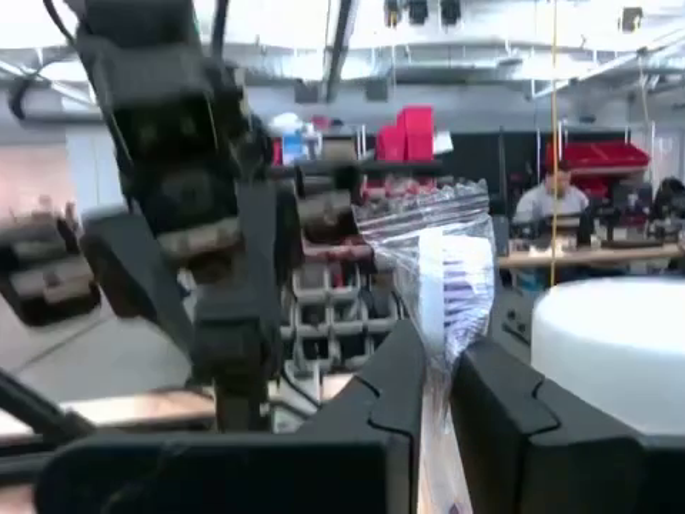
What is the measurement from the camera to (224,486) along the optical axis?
0.120ft

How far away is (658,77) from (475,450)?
18.635 feet

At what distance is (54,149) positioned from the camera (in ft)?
15.04

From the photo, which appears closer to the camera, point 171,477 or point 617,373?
point 171,477

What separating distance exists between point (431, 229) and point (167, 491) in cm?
7.6

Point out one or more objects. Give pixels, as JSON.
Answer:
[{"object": "crinkly transparent wrapper", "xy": [431, 246]}]

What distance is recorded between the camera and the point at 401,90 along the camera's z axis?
4.62 meters

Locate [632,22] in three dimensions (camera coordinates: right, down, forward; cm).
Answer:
(273.3, -221.5, 406.4)

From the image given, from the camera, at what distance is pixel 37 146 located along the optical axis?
14.978 feet

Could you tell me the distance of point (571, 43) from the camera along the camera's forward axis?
4225 mm

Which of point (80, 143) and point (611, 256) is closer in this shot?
point (611, 256)

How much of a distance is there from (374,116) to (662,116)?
297.5 centimetres

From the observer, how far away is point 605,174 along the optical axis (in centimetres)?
420.1

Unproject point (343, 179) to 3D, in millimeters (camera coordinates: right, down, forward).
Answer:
(1, -44, 264)

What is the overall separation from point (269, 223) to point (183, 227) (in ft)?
0.16

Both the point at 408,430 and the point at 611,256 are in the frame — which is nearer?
the point at 408,430

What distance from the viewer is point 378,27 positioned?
13.796 feet

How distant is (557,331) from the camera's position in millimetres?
169
